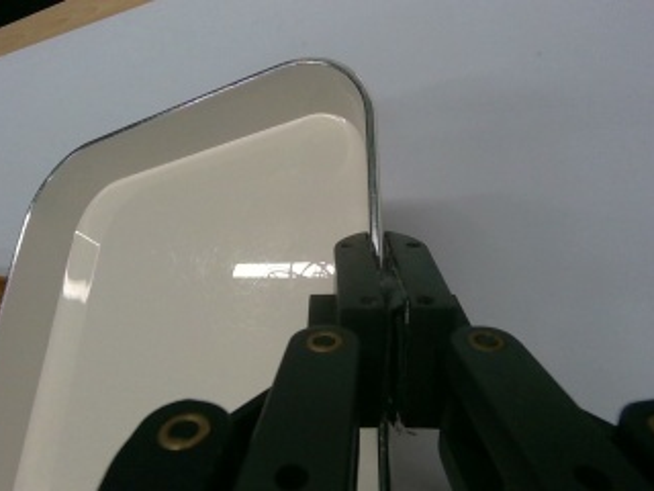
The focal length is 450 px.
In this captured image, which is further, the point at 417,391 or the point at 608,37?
the point at 608,37

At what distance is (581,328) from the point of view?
0.440ft

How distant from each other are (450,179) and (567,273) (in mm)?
56

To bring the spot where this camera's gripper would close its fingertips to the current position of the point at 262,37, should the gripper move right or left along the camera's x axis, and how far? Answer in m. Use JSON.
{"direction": "left", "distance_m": 0.050}

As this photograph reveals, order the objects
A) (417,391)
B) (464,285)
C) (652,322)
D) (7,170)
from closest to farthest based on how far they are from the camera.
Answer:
1. (417,391)
2. (652,322)
3. (464,285)
4. (7,170)

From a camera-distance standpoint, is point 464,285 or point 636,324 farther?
point 464,285

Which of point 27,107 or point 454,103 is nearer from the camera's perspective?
point 454,103

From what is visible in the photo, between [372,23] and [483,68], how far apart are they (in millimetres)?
70

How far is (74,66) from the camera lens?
0.374 meters

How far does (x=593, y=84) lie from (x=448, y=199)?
69mm

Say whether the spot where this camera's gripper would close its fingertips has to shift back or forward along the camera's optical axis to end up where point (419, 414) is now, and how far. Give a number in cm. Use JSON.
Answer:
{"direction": "back", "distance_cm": 3.6}

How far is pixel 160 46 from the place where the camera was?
12.57 inches

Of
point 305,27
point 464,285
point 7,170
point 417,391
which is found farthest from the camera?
point 7,170

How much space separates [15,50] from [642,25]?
1.922 feet

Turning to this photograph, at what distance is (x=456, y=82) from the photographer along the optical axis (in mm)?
191

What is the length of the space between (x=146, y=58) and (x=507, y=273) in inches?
11.61

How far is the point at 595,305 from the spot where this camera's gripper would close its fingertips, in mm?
76

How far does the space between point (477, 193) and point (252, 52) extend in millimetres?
171

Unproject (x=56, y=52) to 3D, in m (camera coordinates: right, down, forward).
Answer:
(-0.244, -0.175, 0.405)

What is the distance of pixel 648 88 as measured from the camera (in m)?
0.154

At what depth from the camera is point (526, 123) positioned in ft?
0.555

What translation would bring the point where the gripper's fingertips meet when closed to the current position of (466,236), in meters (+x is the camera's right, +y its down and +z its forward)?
(0.039, -0.010, 0.049)

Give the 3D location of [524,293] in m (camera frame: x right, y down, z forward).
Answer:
(0.065, 0.016, 0.145)

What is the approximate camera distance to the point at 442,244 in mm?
164

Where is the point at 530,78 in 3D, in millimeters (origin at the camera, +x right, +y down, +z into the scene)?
(82, -67, 177)

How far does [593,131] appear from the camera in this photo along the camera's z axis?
0.515 ft

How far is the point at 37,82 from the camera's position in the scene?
0.396 m
